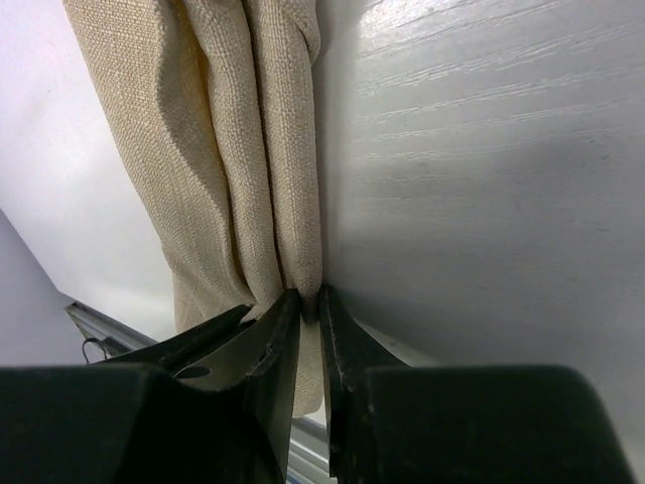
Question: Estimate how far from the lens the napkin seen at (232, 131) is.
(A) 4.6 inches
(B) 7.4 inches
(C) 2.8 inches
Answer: (A)

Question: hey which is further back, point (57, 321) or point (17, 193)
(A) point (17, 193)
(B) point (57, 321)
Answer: (B)

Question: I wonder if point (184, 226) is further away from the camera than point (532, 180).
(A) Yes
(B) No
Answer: (A)

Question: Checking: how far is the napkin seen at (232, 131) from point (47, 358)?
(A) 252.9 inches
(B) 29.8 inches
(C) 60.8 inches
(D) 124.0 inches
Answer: (B)

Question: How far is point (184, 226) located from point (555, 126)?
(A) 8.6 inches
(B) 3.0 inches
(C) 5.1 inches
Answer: (C)

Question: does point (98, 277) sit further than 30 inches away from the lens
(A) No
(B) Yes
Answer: (A)

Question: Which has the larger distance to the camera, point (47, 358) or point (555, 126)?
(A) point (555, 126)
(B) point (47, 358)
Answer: (B)

